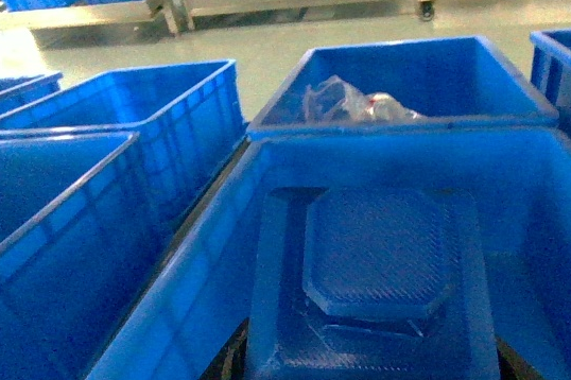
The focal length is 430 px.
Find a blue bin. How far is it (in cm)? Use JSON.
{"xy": [476, 70], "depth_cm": 80.8}
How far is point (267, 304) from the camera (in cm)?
7.4
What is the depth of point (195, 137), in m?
0.749
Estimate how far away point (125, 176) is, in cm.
53.0
